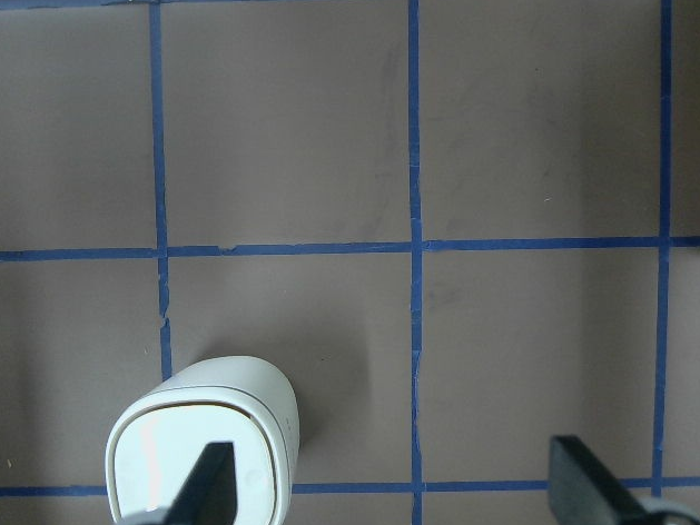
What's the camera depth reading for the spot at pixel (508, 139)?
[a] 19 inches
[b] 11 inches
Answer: a
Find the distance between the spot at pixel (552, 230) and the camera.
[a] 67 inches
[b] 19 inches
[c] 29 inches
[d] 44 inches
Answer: b
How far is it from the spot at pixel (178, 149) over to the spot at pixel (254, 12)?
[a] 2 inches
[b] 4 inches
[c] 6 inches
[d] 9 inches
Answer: c
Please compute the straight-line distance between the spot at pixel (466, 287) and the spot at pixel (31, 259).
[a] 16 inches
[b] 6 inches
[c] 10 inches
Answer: a
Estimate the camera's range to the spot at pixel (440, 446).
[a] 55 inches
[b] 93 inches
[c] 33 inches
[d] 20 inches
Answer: d
